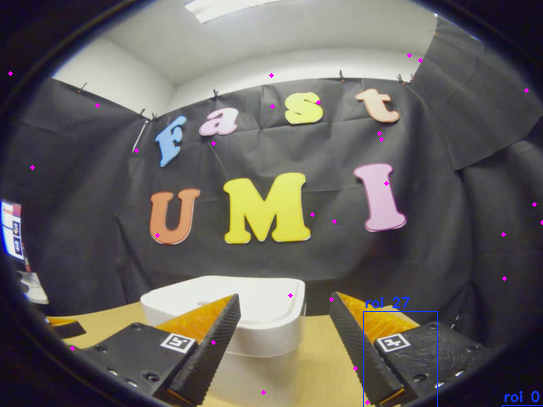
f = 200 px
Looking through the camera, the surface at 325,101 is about 84.0 cm away.
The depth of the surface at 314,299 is 64.2 cm.
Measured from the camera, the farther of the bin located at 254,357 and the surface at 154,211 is the surface at 154,211.
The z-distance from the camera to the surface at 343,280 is 62.9 cm.
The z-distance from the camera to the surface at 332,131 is 79.8 cm.
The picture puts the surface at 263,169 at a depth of 82.0 cm.
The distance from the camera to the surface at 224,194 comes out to 83.8 cm.
